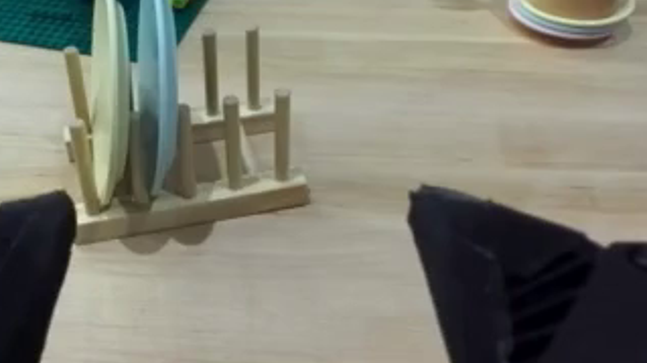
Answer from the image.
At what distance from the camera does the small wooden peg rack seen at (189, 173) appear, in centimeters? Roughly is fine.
~38 cm
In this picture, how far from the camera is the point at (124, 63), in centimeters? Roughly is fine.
~32 cm
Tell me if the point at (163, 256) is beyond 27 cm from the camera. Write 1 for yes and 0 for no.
1
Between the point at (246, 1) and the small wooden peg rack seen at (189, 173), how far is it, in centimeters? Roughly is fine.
~24 cm
